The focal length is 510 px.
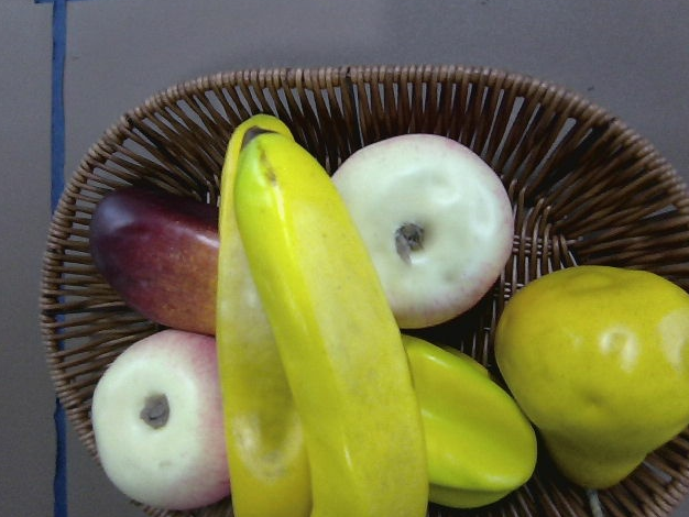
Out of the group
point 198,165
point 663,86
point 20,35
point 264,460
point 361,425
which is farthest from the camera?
point 20,35

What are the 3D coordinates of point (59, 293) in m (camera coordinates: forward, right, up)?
(0.265, -0.148, -0.018)

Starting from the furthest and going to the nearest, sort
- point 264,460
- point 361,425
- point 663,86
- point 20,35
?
point 20,35
point 663,86
point 264,460
point 361,425

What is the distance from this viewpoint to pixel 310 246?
0.160 m

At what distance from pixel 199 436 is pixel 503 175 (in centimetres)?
17.7

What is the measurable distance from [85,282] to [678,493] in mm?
291

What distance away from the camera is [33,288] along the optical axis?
1.042 ft

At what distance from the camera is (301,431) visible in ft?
0.587

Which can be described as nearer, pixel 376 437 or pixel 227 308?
pixel 376 437

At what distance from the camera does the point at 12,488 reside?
1.098ft

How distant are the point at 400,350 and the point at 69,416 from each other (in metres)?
0.197

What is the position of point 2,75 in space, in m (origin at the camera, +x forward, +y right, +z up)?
(0.310, -0.209, 0.112)

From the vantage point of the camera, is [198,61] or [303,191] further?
[198,61]

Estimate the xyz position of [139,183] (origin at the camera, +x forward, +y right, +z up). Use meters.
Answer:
(0.264, -0.107, 0.039)

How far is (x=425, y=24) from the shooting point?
0.250 meters

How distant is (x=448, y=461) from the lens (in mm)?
193

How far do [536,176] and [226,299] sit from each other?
0.484 feet

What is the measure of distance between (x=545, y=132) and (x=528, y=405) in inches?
4.34

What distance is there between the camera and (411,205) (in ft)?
0.597

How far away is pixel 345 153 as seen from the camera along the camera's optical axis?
0.252 metres

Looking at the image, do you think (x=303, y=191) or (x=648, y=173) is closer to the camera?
(x=303, y=191)

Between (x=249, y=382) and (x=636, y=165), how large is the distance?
0.551 ft

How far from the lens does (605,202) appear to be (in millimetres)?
215
